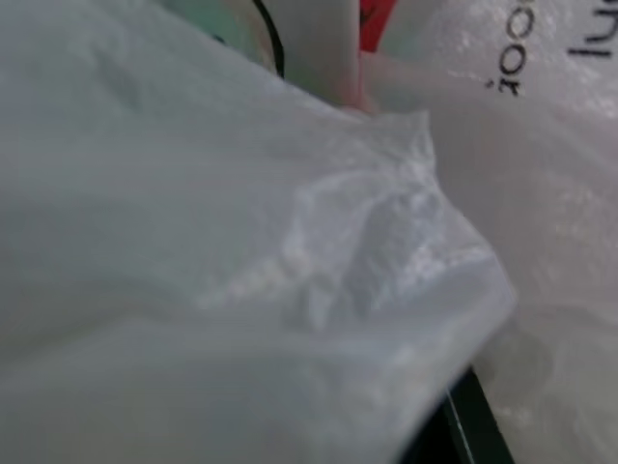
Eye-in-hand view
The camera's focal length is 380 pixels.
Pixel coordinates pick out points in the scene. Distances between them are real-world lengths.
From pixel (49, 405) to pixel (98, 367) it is 0.9 cm.
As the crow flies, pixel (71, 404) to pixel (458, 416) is 6.8 cm.
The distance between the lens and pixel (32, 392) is 6.9 cm.
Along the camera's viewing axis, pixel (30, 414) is 6.7 cm out.
